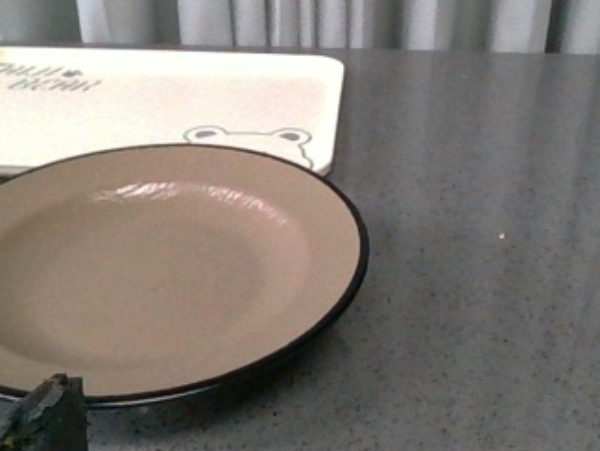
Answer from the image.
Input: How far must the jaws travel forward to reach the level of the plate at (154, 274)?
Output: 24.4 centimeters from the fingertips.
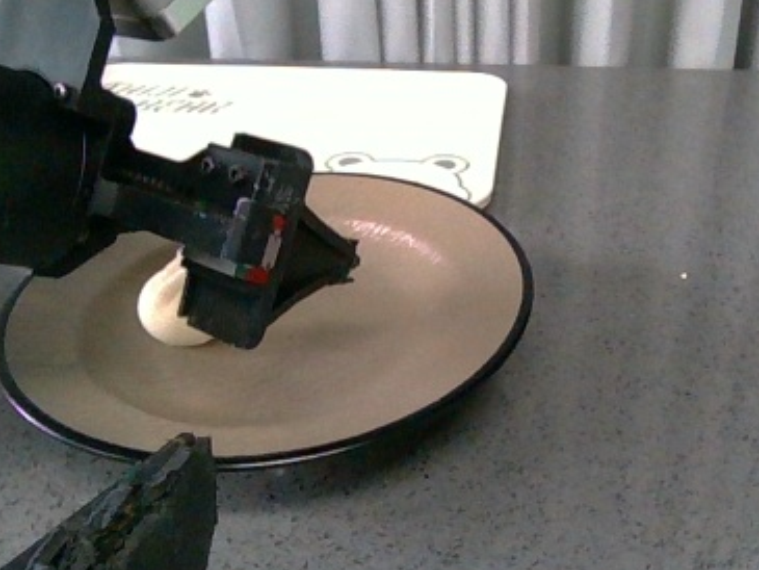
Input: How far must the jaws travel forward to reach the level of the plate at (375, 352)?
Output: 21.9 centimeters from the fingertips.
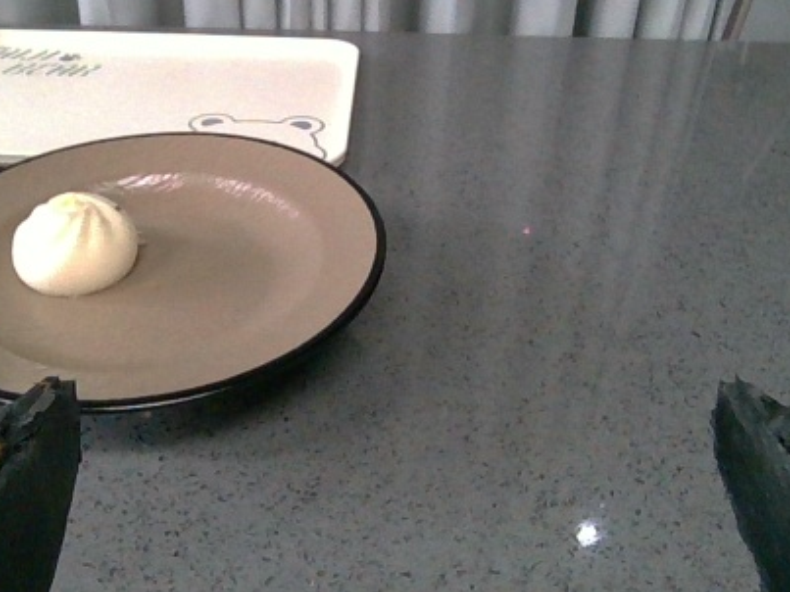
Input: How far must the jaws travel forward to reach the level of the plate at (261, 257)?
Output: 25.5 centimeters from the fingertips.
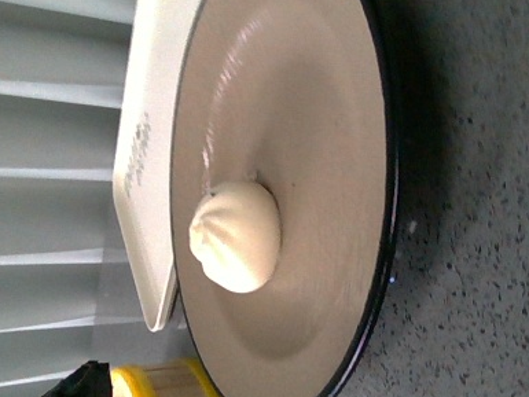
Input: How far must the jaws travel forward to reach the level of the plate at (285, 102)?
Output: 19.3 centimeters from the fingertips.
